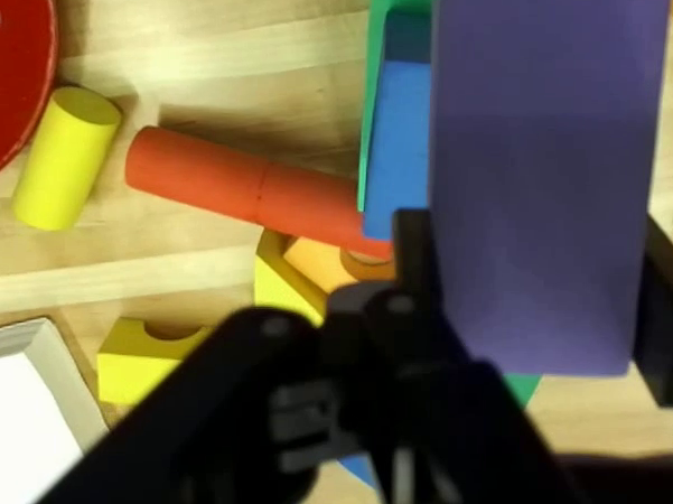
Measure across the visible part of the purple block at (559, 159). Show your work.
Real size: about 3.7 cm
Edge pixels: (430, 154), (652, 164)
Size in pixels = sqrt((652 - 430)^2 + (164 - 154)^2) = 222 px
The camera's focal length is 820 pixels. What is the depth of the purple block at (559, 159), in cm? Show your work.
Depth = focal length * real size / size in pixels = 820 * 3.7 / 222 = 13.7 cm
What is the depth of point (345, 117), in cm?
46.6
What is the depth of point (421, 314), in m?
0.124
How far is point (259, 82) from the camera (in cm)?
45.9
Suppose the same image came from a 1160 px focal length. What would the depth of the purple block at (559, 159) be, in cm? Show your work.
Depth = focal length * real size / size in pixels = 1160 * 3.7 / 222 = 19.3 cm
